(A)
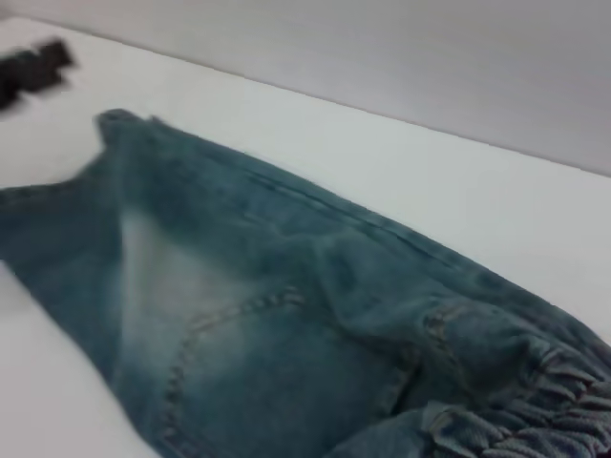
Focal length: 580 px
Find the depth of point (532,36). Approximately 321 mm.
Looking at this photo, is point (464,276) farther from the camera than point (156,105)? Nope.
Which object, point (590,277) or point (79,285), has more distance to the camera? Point (79,285).
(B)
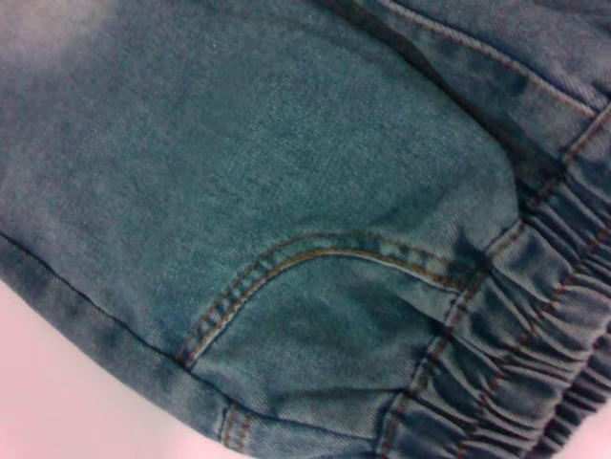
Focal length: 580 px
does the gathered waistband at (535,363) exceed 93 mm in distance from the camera Yep.
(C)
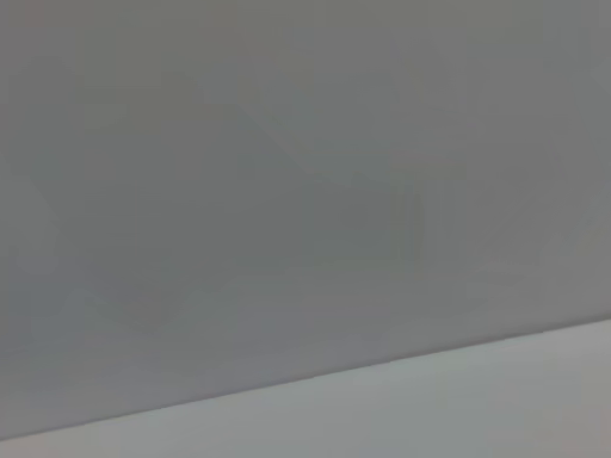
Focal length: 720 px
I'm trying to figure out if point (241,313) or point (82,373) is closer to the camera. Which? Point (241,313).
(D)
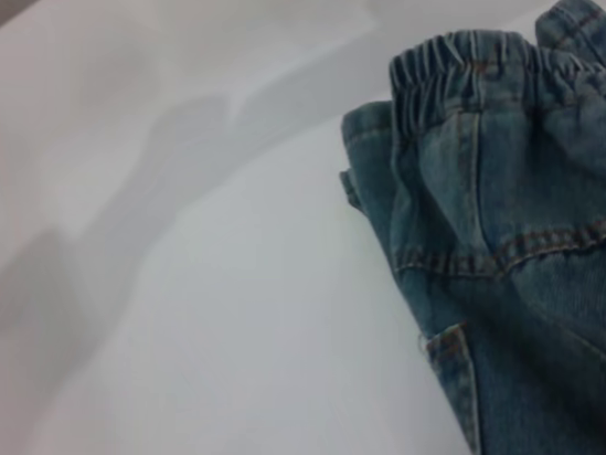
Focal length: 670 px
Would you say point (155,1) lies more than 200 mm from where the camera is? Yep.
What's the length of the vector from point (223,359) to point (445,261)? Approximately 122 mm.
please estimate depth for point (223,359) Approximately 338 mm.
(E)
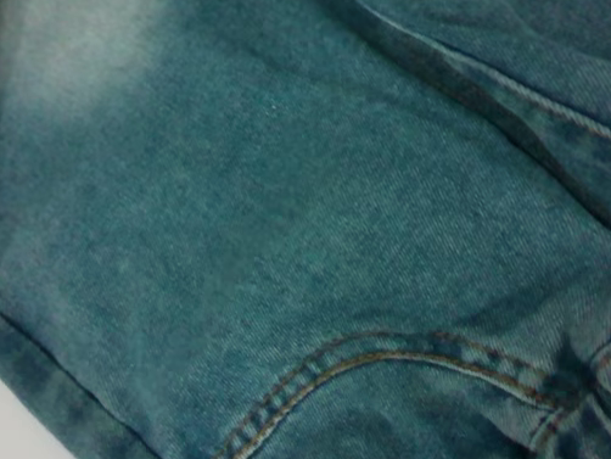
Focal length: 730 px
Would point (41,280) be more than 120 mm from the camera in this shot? Yep.
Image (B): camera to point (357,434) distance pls Approximately 208 mm.
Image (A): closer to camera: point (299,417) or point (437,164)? Point (299,417).
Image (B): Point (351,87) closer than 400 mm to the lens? Yep.
